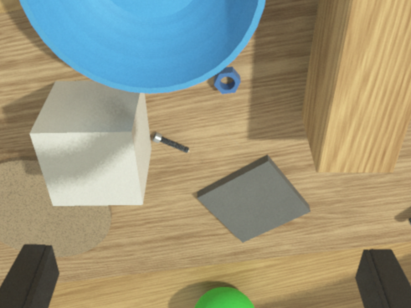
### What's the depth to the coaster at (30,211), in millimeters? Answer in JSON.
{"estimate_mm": 329}

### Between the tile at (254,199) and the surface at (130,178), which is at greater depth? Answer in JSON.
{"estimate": "tile at (254,199)"}

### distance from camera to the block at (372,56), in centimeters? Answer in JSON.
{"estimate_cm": 19.9}

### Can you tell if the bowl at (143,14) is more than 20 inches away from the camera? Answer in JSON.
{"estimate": false}

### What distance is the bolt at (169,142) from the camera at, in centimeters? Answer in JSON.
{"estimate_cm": 29.0}

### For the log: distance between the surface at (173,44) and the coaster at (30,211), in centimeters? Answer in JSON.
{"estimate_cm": 16.8}

